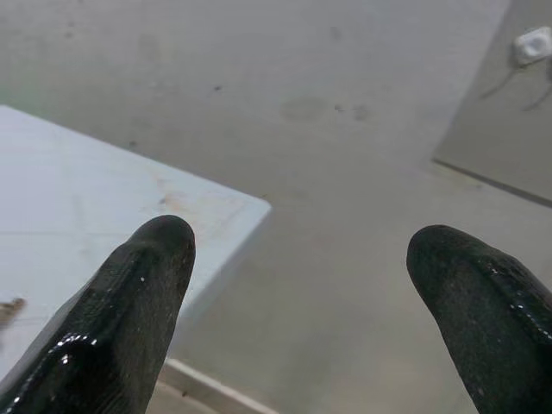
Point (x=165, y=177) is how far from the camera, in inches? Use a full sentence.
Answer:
In camera coordinates, point (x=165, y=177) has a depth of 20.6 in.
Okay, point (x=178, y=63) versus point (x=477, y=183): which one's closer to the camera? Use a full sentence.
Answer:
When point (x=178, y=63) and point (x=477, y=183) are compared by distance to the camera, the closer is point (x=477, y=183).
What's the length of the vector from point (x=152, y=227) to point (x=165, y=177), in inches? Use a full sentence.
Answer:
The straight-line distance between point (x=152, y=227) and point (x=165, y=177) is 18.0 in.
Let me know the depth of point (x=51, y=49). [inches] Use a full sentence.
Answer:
From where the picture was taken, point (x=51, y=49) is about 33.5 in away.
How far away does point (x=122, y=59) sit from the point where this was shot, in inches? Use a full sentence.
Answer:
Along the camera's viewing axis, point (x=122, y=59) is 32.4 in out.
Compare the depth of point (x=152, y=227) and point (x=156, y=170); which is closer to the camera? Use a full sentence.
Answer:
Between point (x=152, y=227) and point (x=156, y=170), the one closer to the camera is point (x=152, y=227).
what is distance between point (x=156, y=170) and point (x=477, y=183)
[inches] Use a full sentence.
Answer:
The segment joining point (x=156, y=170) and point (x=477, y=183) has a length of 21.0 in.
